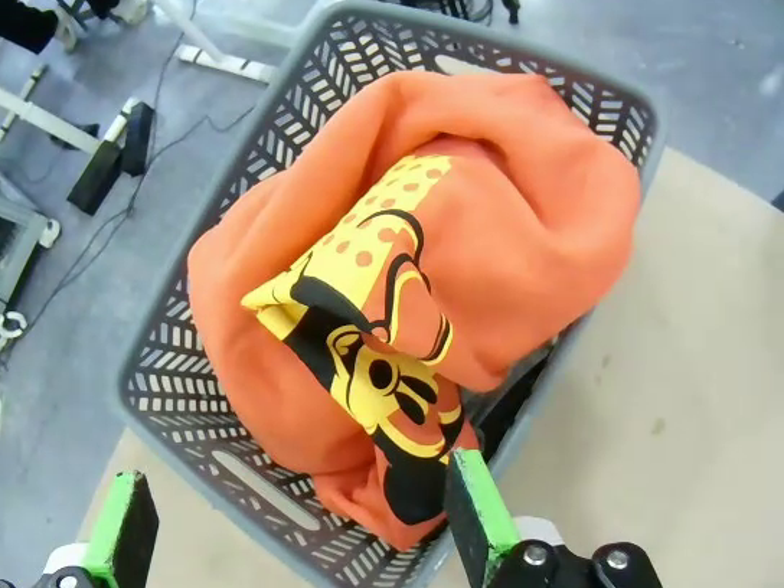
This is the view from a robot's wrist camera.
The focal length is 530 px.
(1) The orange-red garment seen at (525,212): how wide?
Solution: The width across the orange-red garment seen at (525,212) works out to 13.3 cm.
